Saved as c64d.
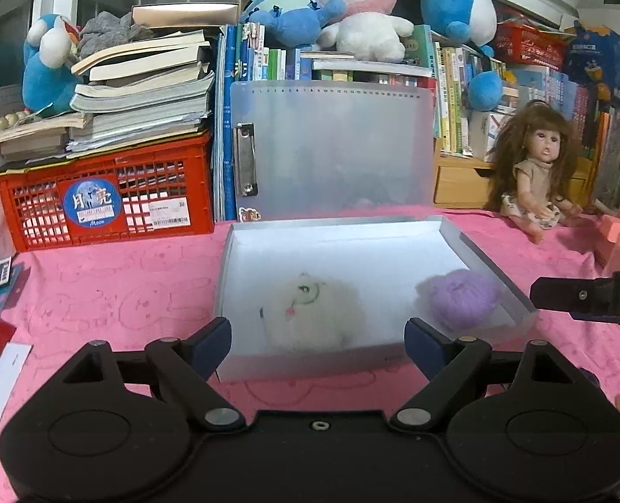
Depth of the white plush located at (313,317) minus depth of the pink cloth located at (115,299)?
Approximately -3.1 inches.
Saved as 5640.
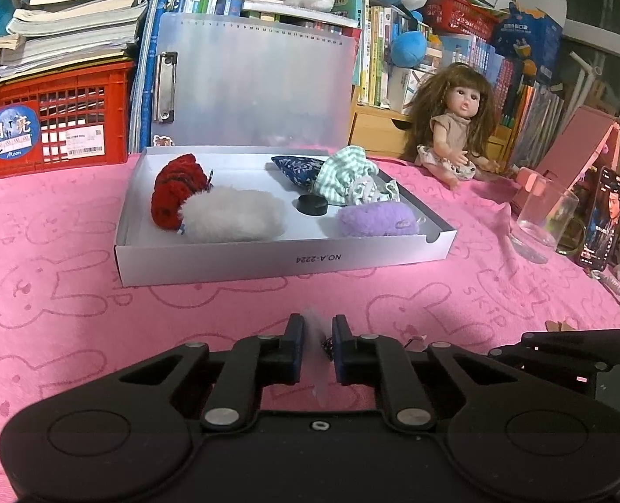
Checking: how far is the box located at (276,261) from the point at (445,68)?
Approximately 22.3 inches.
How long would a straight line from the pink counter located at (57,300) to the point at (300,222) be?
Approximately 9.4 inches.
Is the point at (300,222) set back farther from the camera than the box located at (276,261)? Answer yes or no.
Yes.
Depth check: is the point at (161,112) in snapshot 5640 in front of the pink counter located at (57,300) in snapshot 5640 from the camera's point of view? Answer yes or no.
No.
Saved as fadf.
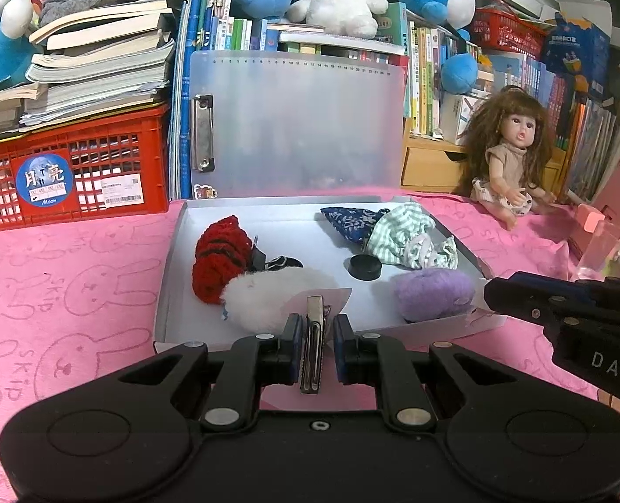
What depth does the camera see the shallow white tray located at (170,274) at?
Approximately 10.6 inches.
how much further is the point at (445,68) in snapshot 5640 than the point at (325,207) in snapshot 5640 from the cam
Approximately 7.5 inches.
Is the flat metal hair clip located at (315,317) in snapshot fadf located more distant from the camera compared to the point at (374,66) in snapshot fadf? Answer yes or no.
No.
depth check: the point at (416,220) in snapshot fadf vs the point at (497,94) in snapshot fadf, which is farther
The point at (497,94) in snapshot fadf.
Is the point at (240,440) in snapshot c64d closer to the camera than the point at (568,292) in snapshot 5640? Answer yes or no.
Yes.
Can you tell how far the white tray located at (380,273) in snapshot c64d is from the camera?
Approximately 14.8 inches.
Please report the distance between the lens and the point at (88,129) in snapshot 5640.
Approximately 13.9 inches.
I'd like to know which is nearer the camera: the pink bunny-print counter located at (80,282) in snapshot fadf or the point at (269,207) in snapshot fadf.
The pink bunny-print counter located at (80,282) in snapshot fadf.
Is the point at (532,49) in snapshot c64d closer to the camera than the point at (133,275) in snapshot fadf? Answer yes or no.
No.
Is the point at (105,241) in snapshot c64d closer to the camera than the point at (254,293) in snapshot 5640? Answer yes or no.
No.
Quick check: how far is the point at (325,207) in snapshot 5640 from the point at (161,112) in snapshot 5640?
Approximately 10.2 inches.
